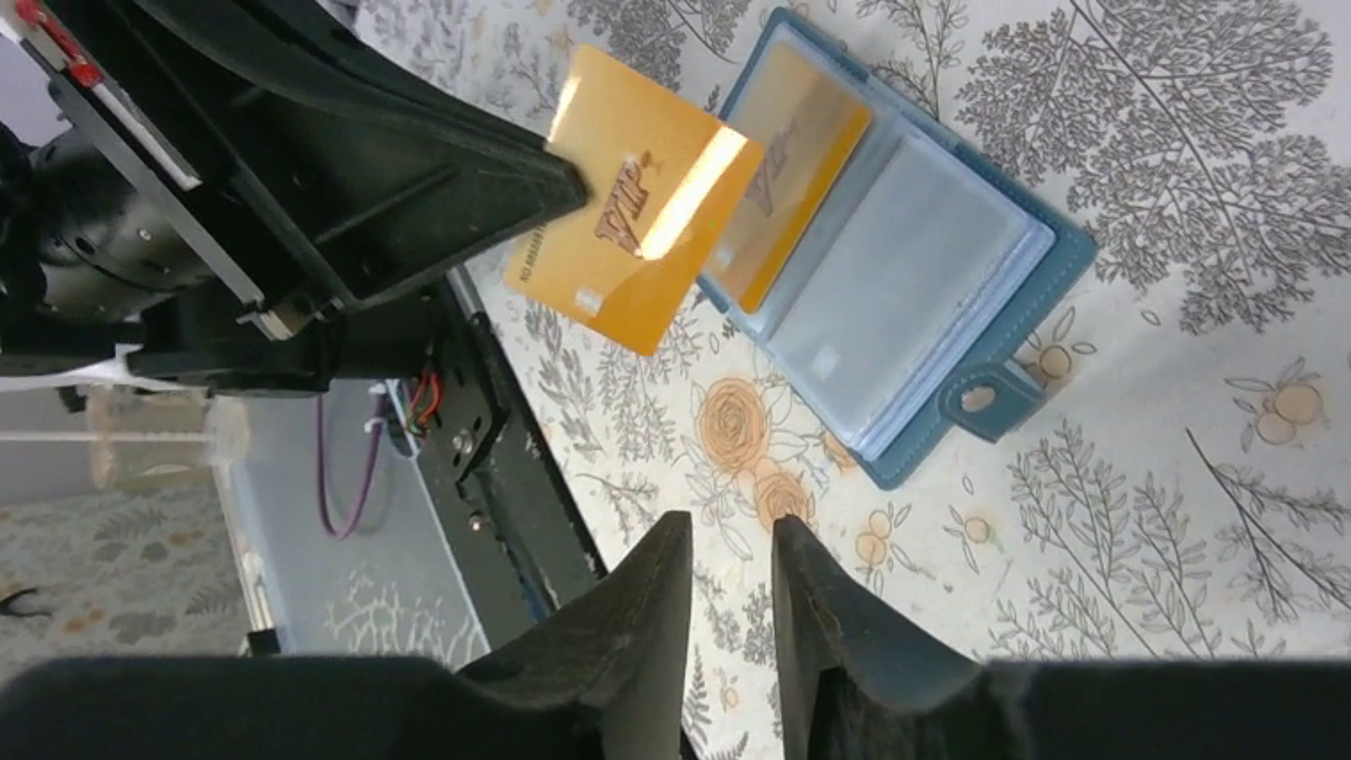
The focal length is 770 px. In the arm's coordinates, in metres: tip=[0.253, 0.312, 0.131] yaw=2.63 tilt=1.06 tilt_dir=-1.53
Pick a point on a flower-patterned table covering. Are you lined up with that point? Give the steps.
Flower-patterned table covering: at (1223, 508)
Where the gripper would land, going straight down: (1011, 482)
Gap right in the picture ≈ 0.058 m
Gap up in the picture ≈ -0.003 m
Picture right, in the arm's axes = (cos(yaw), sin(yaw)) = (cos(2.63), sin(2.63)) = (-0.872, 0.490)
Picture up, in the arm's axes = (-sin(yaw), cos(yaw)) = (-0.490, -0.872)
Move = gap right * picture right + gap up * picture up = 0.058 * (-0.872, 0.490) + (-0.003) * (-0.490, -0.872) = (-0.049, 0.031) m
Target = tip + move = (0.253, 0.312) + (-0.049, 0.031) = (0.204, 0.343) m
Distance to move = sqrt((-0.049)^2 + 0.031^2) = 0.058 m
Lined up (within 0.02 m)? 0.058 >= 0.02, so no
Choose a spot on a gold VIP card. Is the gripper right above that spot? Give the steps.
Gold VIP card: at (609, 262)
Where the gripper would land, going straight down: (1011, 482)
Gap right in the picture ≈ -0.087 m
Gap up in the picture ≈ 0.068 m
Picture right, in the arm's axes = (cos(yaw), sin(yaw)) = (cos(2.63), sin(2.63)) = (-0.872, 0.490)
Picture up, in the arm's axes = (-sin(yaw), cos(yaw)) = (-0.490, -0.872)
Move = gap right * picture right + gap up * picture up = -0.087 * (-0.872, 0.490) + 0.068 * (-0.490, -0.872) = (0.043, -0.102) m
Target = tip + move = (0.253, 0.312) + (0.043, -0.102) = (0.296, 0.210) m
Distance to move = sqrt(0.043^2 + (-0.102)^2) = 0.111 m
Lined up (within 0.02 m)? 0.111 >= 0.02, so no
